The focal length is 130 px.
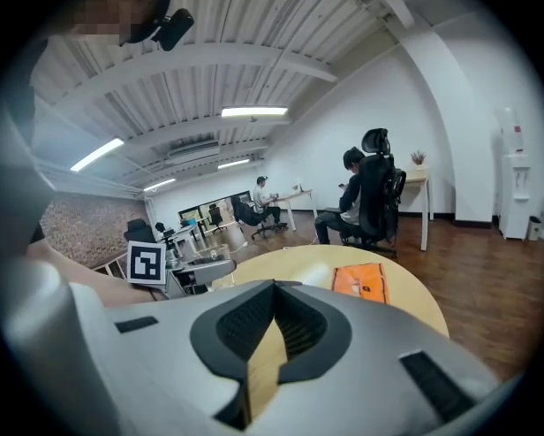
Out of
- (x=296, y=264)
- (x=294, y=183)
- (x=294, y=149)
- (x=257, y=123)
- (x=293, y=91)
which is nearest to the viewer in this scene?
(x=296, y=264)

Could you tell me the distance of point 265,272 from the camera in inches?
17.19

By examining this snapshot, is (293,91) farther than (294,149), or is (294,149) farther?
(294,149)

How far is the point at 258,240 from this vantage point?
2854 millimetres

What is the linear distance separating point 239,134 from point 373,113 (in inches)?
139.33

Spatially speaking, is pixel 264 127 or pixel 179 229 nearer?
pixel 179 229

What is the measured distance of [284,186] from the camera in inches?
185.27

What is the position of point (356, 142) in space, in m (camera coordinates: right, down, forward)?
(1.535, -1.367, 1.994)

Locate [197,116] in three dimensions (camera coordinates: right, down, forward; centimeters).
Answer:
(-156.9, -210.3, 217.2)

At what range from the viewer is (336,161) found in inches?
99.96

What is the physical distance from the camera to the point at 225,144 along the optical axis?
4021 mm

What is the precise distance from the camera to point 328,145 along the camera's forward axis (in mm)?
2534

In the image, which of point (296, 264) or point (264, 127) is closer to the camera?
point (296, 264)

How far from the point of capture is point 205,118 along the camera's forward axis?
2299 mm

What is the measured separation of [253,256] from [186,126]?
2939 millimetres

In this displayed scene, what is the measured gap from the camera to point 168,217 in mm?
4434

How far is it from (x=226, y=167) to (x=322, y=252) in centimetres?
531.8

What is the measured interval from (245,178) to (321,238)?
14.834 ft

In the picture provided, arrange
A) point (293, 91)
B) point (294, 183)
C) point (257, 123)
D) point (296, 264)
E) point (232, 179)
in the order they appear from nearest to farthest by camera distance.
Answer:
point (296, 264)
point (293, 91)
point (257, 123)
point (294, 183)
point (232, 179)

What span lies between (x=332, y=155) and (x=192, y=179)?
15.253ft

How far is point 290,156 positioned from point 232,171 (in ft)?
8.130

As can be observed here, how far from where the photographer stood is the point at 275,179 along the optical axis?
508.8 centimetres

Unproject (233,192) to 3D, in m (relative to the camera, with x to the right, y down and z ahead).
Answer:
(-1.563, -1.037, 5.272)
